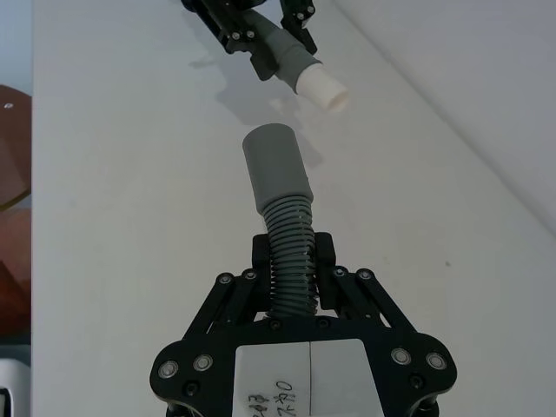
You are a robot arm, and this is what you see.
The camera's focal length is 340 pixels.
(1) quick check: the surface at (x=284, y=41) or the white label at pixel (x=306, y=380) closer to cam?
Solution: Going with the white label at pixel (x=306, y=380).
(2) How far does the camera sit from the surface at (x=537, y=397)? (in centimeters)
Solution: That's 23.2 cm.
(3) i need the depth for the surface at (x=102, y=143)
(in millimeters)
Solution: Around 311 mm.
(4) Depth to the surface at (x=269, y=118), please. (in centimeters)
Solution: Looks like 36.5 cm.
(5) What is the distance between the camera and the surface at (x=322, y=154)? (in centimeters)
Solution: Approximately 34.4 cm.
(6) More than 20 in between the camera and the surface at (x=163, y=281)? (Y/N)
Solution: N
